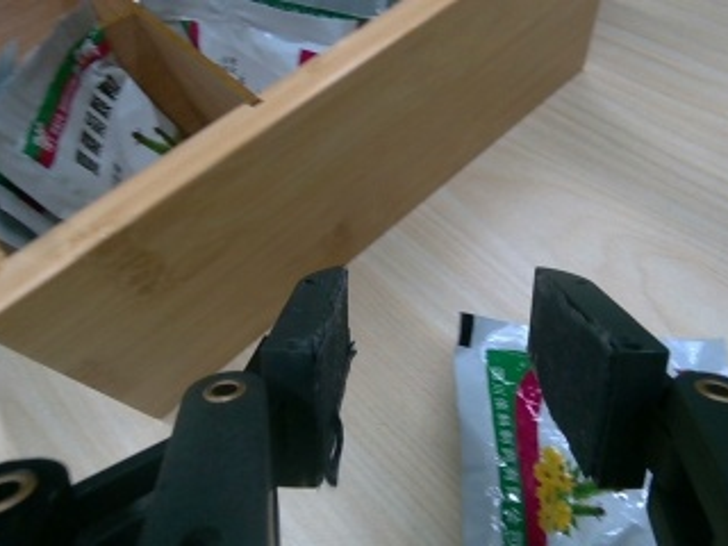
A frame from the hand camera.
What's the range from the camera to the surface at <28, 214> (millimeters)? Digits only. 120
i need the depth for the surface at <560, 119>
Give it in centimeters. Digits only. 20.8
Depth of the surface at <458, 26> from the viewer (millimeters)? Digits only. 147
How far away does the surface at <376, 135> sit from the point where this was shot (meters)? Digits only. 0.153
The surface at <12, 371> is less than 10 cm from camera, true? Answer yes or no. No.
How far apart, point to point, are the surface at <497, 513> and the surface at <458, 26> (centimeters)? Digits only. 14.3
